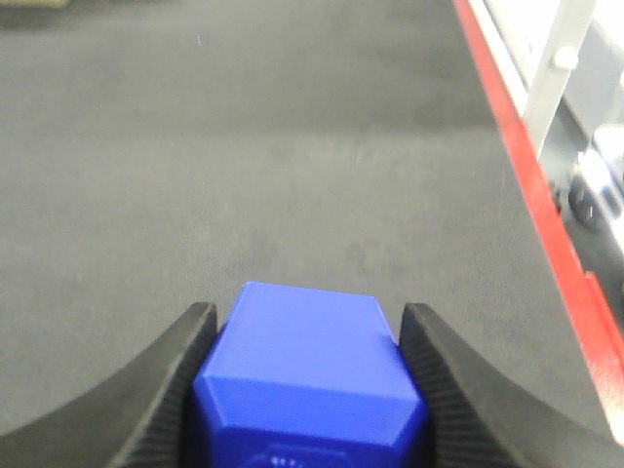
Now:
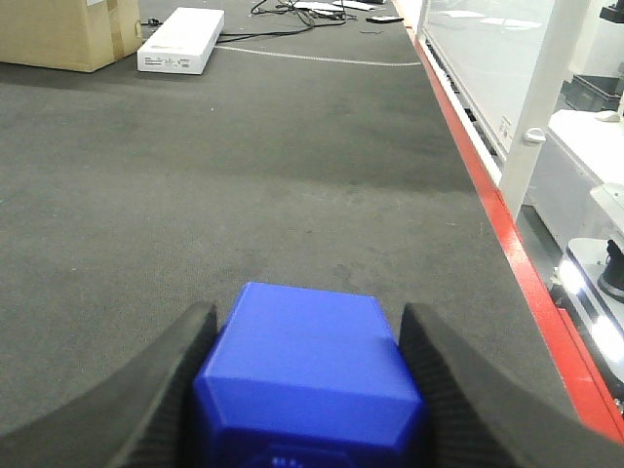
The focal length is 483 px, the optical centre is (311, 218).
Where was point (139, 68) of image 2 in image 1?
out of view
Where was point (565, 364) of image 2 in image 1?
[591, 345]
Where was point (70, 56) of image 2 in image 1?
out of view
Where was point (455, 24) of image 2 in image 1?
out of view
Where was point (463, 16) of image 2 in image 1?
out of view
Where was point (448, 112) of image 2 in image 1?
[463, 12]
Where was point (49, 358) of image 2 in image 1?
[70, 388]
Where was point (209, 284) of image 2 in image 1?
[218, 282]
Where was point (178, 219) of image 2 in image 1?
[179, 201]
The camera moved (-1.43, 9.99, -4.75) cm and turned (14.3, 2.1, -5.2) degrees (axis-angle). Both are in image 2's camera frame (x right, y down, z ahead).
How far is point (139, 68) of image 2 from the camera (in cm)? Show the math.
In image 1: out of view, so can't triangulate
Depth by eye ~ 108.0 cm
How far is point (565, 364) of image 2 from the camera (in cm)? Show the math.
In image 1: (591, 345)
Lens distortion: small
Without the rotation = (591, 345) rotated by (-14.3, -2.1, 5.2) degrees = (578, 509)
Disparity in y = 509 - 364 = 145 px
Pixels from centre = 509 - 218 = 291 px
Depth = (focal length * move down - pixels from centre * move ahead) / disparity = (483 * 9.99 - 291 * (-4.75)) / 145 = (4825.17 - (-1382.25)) / 145 = 6207.42 / 145 = 42.8 cm
